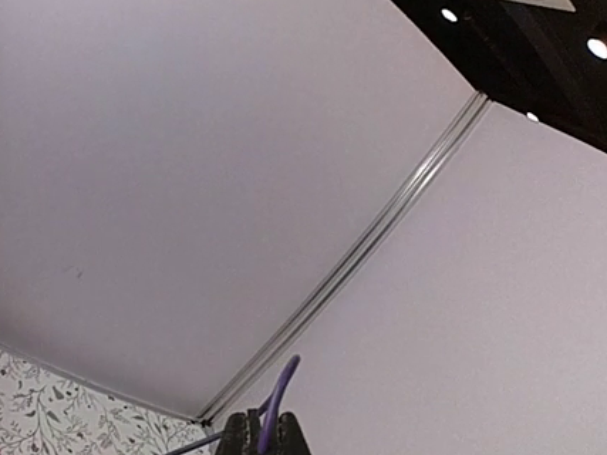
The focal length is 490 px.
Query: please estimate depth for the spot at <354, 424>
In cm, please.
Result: Seen from the camera, the spot at <354, 424> lies at a depth of 79 cm.
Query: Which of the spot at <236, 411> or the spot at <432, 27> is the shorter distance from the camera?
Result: Depth-wise, of the spot at <236, 411> and the spot at <432, 27>, the nearer is the spot at <236, 411>.
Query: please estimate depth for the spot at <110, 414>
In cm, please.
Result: In this image, the depth of the spot at <110, 414> is roughly 87 cm.
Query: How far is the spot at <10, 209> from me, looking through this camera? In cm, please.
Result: The z-distance from the camera to the spot at <10, 209> is 73 cm.
